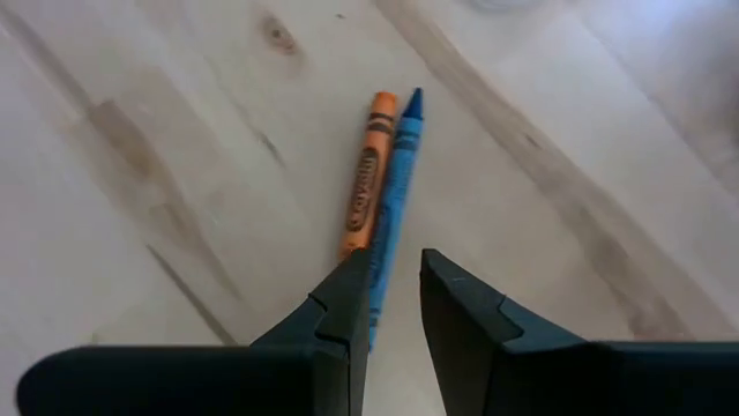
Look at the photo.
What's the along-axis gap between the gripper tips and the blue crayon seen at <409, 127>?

3.5 centimeters.

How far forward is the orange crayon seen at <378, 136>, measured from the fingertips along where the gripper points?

3.4 centimeters.

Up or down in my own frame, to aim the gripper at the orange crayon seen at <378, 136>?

Up.

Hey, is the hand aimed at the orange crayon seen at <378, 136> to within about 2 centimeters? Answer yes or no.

No.

